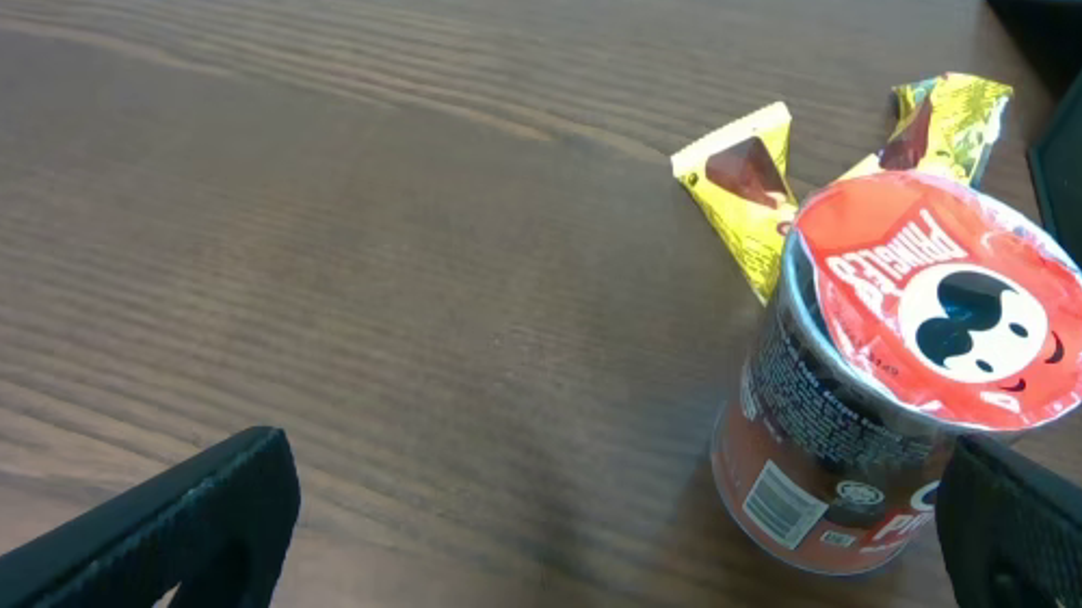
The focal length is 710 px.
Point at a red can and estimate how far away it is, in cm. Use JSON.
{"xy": [933, 340], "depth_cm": 14.5}
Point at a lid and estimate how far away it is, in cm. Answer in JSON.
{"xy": [951, 291], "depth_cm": 15.5}
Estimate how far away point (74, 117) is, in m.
0.317
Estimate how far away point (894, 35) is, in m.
0.406
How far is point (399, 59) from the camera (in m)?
0.360
